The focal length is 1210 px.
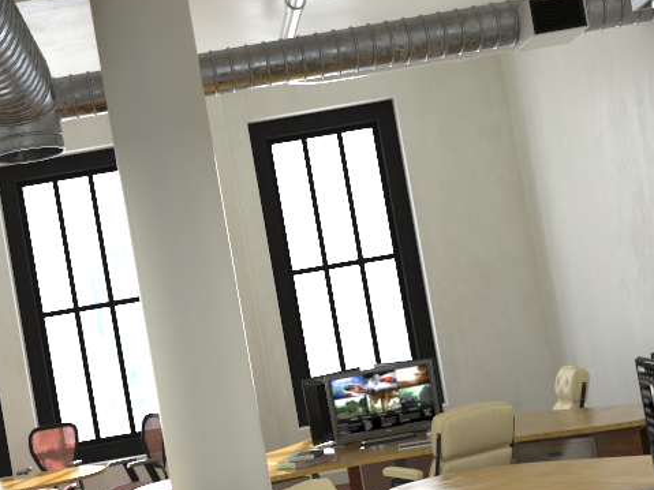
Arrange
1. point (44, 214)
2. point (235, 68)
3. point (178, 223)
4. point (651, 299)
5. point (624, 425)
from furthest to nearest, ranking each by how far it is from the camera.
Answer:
1. point (44, 214)
2. point (651, 299)
3. point (235, 68)
4. point (624, 425)
5. point (178, 223)

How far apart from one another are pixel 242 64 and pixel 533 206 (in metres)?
5.01

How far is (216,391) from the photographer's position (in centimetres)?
610

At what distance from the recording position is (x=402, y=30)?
29.4ft

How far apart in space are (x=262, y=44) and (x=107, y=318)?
11.2 metres

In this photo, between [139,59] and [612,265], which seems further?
[612,265]

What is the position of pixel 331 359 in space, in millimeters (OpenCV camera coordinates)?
(53, 1961, 20704)

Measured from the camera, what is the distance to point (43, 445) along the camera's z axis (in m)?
11.7

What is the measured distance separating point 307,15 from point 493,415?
15.9 feet

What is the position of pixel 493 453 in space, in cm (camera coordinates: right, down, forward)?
(103, 131, 763)

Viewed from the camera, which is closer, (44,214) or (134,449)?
(134,449)

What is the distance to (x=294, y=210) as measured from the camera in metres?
20.8

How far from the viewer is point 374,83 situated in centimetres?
1312

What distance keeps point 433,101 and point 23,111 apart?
6303mm

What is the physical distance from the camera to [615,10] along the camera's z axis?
914 centimetres

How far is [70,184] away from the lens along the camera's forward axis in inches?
762

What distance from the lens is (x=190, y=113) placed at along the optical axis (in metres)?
6.27

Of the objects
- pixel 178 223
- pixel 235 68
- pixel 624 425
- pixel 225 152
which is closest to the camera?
pixel 178 223

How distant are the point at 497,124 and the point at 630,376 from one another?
11.5 feet

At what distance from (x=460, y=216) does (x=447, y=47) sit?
426 centimetres

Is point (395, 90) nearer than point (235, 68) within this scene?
No

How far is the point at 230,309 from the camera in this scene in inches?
245

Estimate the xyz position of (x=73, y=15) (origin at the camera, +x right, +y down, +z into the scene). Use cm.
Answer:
(-203, -183, 965)
